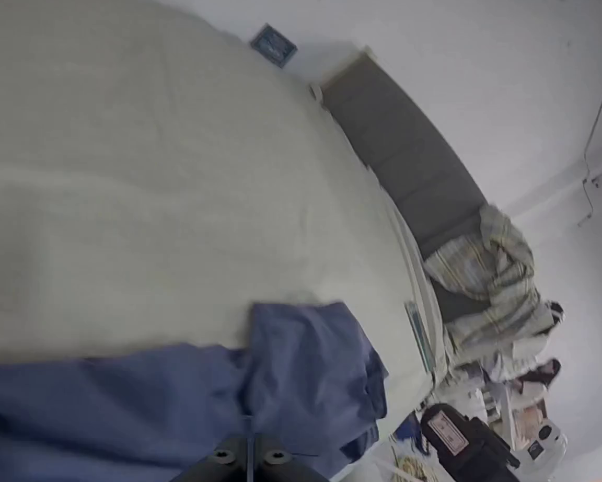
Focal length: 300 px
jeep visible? No.
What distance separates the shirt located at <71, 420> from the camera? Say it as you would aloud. Ten centimetres.
